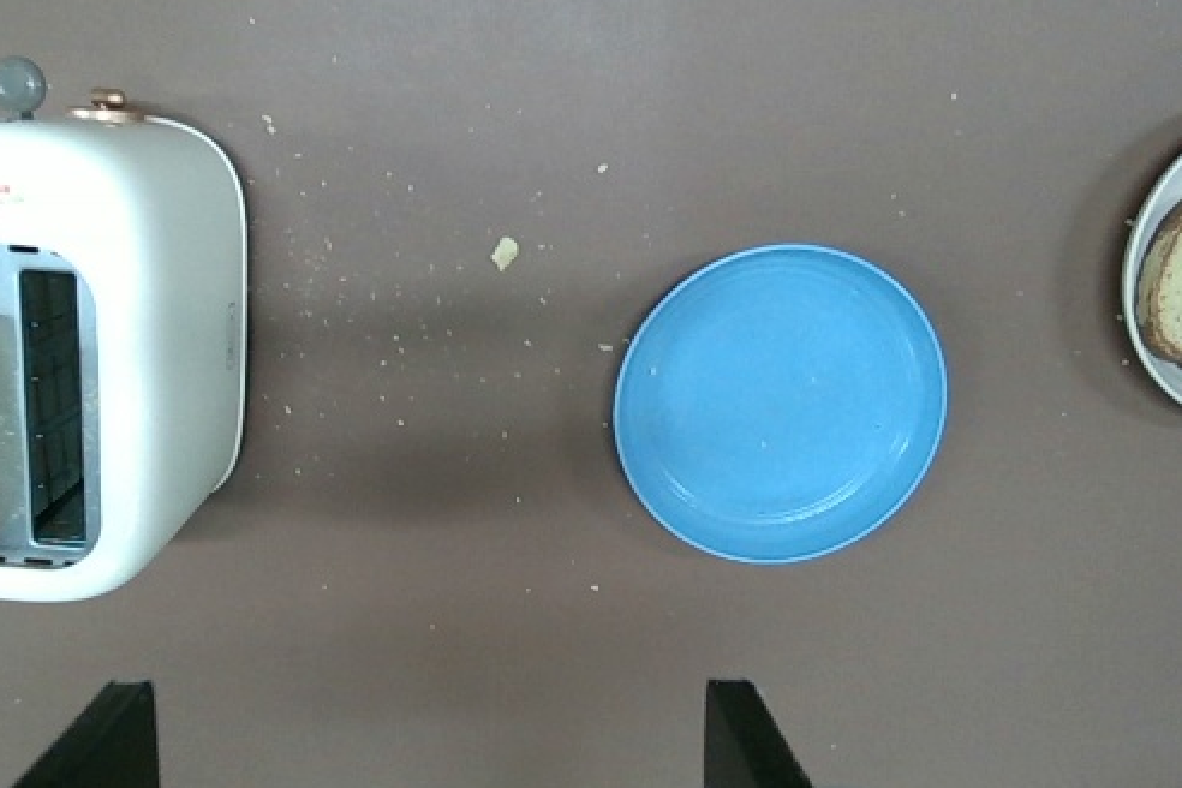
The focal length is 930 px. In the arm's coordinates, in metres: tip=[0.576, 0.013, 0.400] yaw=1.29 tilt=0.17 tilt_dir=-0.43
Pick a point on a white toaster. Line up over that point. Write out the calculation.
White toaster: at (159, 339)
Where the gripper would land: (492, 277)
Offset right in the picture: about -0.148 m
Offset up in the picture: about 0.000 m
Picture right, in the arm's axes = (cos(yaw), sin(yaw)) = (cos(1.29), sin(1.29)) = (0.277, 0.961)
Picture up, in the arm's axes = (-sin(yaw), cos(yaw)) = (-0.961, 0.277)
Move = offset right * picture right + offset up * picture up = -0.148 * (0.277, 0.961) + 0.000 * (-0.961, 0.277) = (-0.041, -0.142) m
Goal = tip + move = (0.576, 0.013) + (-0.041, -0.142) = (0.535, -0.129) m
Length of the move = sqrt((-0.041)^2 + (-0.142)^2) = 0.148 m
Lined up before the move (within 0.02 m)? 0.148 >= 0.02, so no
